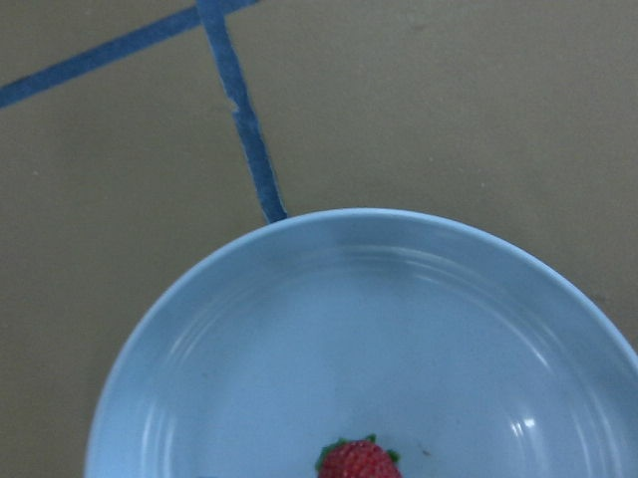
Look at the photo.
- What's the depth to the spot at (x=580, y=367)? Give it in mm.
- about 159 millimetres
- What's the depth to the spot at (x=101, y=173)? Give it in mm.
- about 202 millimetres
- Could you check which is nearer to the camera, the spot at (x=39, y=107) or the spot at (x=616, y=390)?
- the spot at (x=616, y=390)
